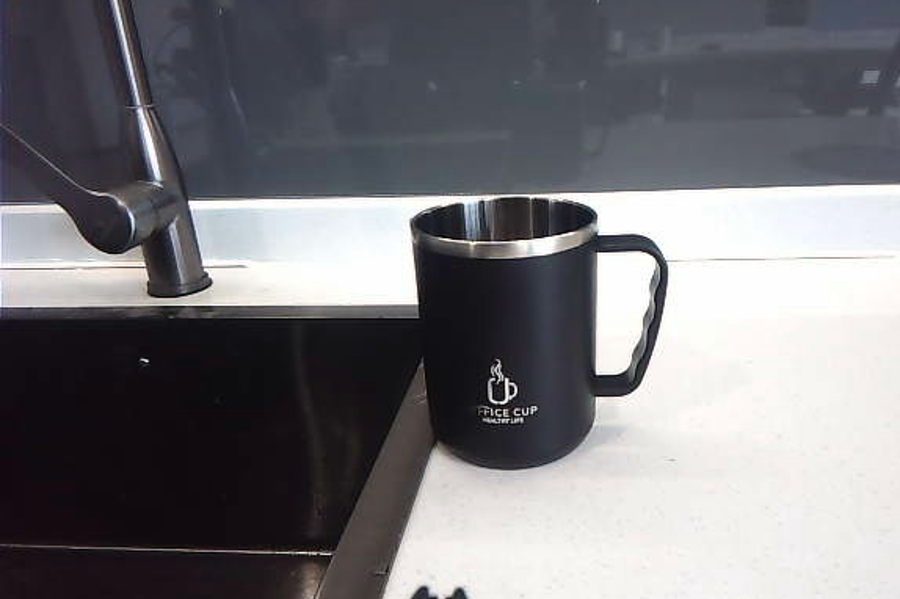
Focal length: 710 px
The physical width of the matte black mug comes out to 0.110 metres.
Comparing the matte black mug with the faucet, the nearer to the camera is the matte black mug.
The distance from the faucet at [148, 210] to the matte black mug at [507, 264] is 0.350 metres.
